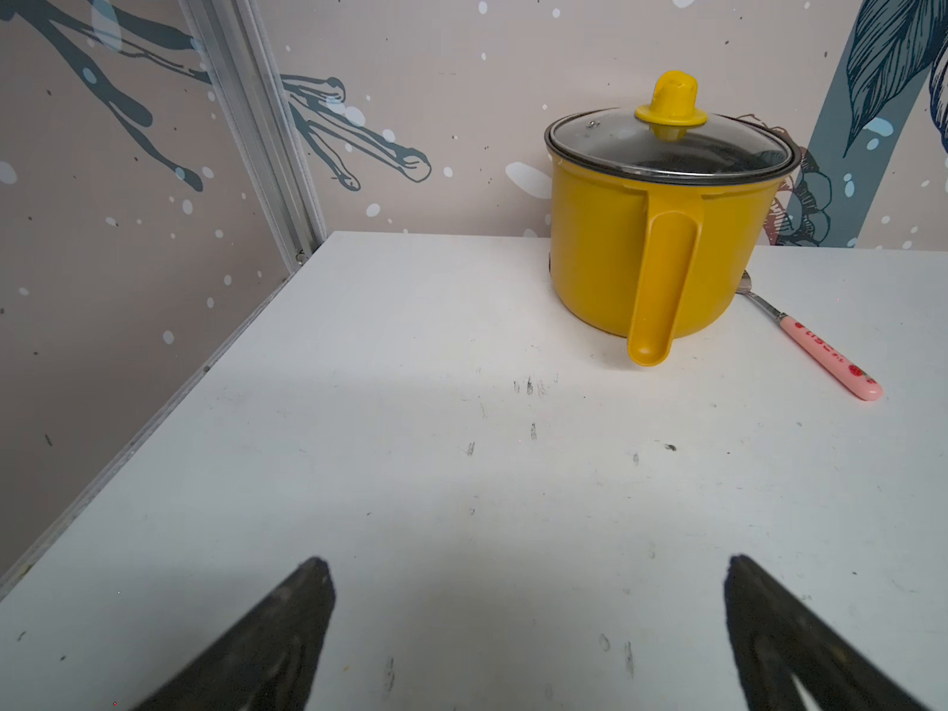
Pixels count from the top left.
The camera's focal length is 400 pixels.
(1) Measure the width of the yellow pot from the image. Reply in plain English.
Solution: Side to side, the width of the yellow pot is about 16.0 cm.
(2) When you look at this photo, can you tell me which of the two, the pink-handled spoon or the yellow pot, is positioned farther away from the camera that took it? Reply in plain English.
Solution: Ranking the pink-handled spoon and the yellow pot by depth, the farther comes out as the pink-handled spoon.
